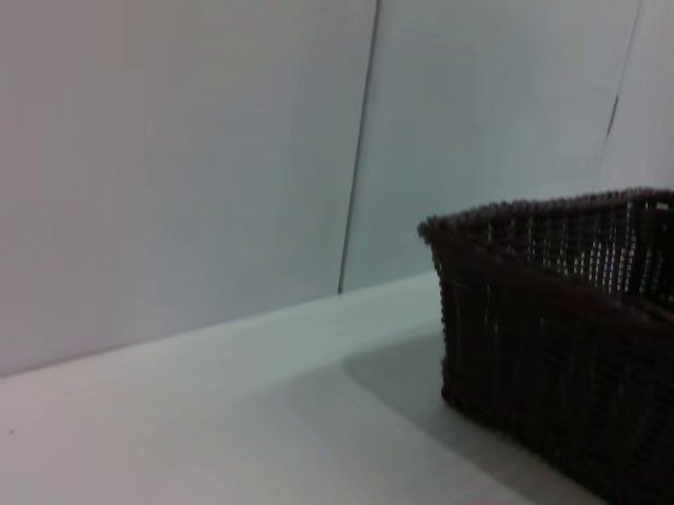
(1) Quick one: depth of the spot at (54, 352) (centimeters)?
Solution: 43.5 cm
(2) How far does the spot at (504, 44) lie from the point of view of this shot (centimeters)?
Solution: 60.9 cm
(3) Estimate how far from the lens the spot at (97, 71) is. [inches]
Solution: 15.3 in
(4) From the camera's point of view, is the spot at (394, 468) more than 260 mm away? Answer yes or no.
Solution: yes
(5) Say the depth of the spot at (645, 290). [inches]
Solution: 24.6 in
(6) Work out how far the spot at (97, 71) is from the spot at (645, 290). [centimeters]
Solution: 52.2 cm
